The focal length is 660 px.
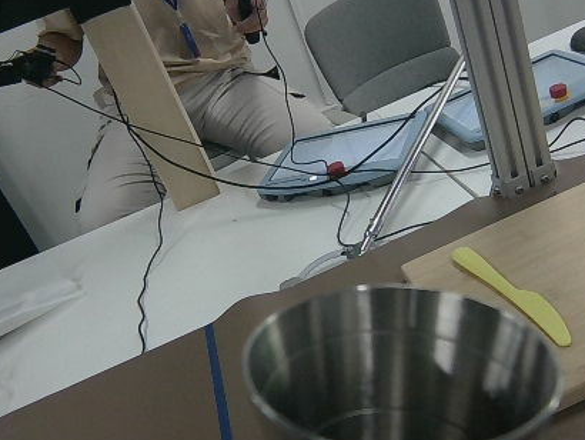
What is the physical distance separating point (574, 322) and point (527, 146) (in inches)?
9.89

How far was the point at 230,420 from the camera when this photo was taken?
0.61 metres

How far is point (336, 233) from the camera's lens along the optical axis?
3.405ft

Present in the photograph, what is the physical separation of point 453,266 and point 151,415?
326 millimetres

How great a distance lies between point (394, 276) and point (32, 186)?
2157 millimetres

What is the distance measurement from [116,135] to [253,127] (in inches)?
13.20

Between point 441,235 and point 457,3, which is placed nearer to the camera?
point 457,3

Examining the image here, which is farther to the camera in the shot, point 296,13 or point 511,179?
point 296,13

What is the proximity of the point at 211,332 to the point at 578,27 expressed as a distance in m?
1.11

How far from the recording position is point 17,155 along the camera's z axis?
2497mm

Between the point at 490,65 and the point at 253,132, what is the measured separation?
36.80 inches

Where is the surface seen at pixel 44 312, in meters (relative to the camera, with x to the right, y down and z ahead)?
(-0.418, 0.156, 1.158)

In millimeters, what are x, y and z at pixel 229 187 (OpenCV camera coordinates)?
(-127, -65, 1346)

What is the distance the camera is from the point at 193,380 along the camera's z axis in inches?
26.68

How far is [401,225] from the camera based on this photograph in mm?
987

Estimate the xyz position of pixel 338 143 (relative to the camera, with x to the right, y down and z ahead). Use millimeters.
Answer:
(88, -145, 1255)

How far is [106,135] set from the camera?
163.8cm

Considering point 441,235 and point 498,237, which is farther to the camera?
point 441,235

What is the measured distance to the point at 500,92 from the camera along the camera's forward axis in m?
0.68

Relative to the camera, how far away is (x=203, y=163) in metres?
1.31

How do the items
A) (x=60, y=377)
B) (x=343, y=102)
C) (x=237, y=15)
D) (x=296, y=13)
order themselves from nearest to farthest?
1. (x=60, y=377)
2. (x=237, y=15)
3. (x=343, y=102)
4. (x=296, y=13)

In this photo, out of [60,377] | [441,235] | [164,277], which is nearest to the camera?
[441,235]

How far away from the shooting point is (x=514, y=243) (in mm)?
642
